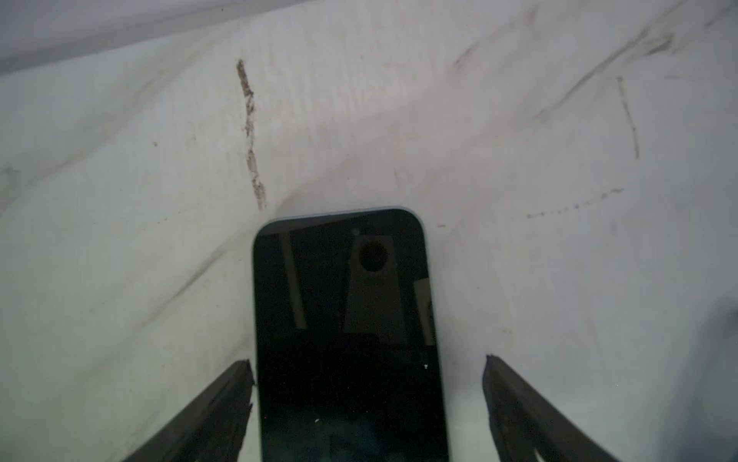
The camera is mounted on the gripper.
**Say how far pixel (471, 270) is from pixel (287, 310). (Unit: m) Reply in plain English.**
Between pixel (471, 270) and pixel (287, 310), the distance is 0.079 m.

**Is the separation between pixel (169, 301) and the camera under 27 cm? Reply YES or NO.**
YES

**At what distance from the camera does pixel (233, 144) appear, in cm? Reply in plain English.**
Relative to the camera, pixel (233, 144) sits at a depth of 12.3 cm.

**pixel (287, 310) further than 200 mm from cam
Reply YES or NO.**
NO

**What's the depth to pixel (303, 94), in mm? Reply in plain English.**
The z-distance from the camera to pixel (303, 94) is 124 mm.

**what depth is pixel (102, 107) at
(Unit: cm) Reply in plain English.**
The estimated depth of pixel (102, 107) from the camera is 12.7 cm.

